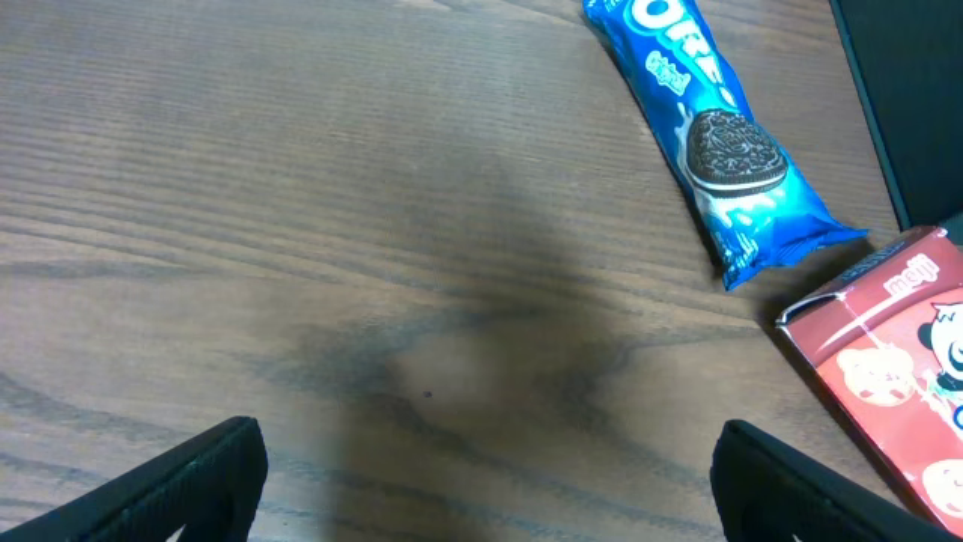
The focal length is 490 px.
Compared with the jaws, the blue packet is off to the right.
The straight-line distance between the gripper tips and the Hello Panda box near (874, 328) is 16cm.
